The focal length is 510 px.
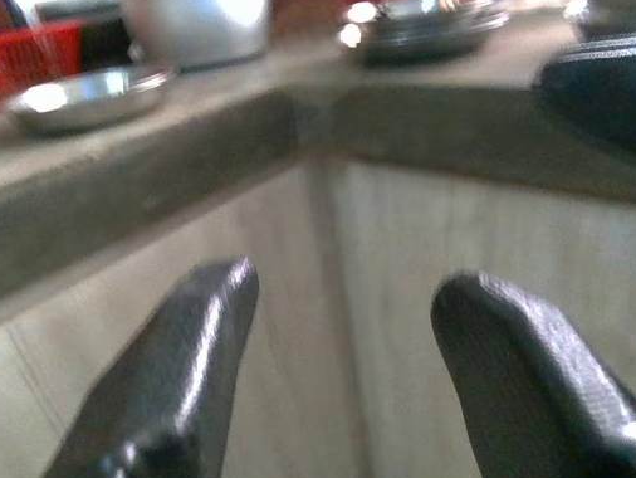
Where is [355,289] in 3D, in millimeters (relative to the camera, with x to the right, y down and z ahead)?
(48, 66, 672)

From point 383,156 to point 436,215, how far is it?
8.2 centimetres

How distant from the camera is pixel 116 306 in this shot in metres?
0.445

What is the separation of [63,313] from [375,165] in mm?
324

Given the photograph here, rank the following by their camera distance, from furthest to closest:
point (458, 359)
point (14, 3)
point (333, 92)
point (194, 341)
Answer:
point (14, 3) → point (333, 92) → point (458, 359) → point (194, 341)

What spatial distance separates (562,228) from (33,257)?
430 mm

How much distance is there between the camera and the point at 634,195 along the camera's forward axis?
379mm

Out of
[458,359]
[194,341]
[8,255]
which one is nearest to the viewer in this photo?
[194,341]

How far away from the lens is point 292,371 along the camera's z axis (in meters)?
0.665

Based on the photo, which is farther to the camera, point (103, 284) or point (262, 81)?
point (262, 81)

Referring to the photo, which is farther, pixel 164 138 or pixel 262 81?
pixel 262 81

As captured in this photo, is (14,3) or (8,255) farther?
(14,3)

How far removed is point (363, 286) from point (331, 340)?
0.104 m

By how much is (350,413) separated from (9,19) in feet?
2.414

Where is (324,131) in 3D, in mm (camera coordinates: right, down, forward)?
(7, -115, 544)

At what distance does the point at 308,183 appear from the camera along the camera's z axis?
1.940ft

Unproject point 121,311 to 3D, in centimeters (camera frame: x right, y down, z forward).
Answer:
(-17.3, 6.3, 44.9)

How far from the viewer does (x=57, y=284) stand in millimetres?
400

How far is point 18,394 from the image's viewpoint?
398 millimetres

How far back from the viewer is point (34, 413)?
412 mm

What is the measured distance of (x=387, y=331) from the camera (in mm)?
672

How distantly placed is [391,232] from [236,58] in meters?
0.346

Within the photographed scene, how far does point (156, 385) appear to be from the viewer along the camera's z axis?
0.062 metres
